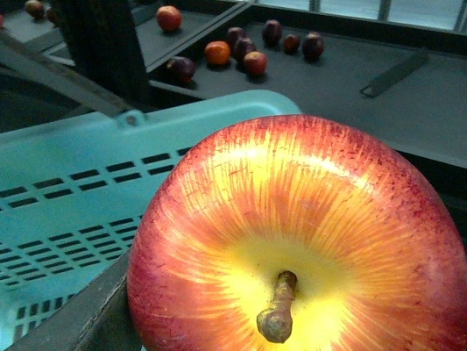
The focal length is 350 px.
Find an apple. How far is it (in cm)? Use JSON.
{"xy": [295, 254], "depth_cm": 6.7}
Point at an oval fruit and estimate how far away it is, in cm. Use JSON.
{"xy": [217, 50], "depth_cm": 115.1}
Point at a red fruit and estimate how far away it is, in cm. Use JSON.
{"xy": [255, 61], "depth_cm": 108.8}
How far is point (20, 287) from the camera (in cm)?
35.5
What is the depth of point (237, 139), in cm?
7.2
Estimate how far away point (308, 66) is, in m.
1.146
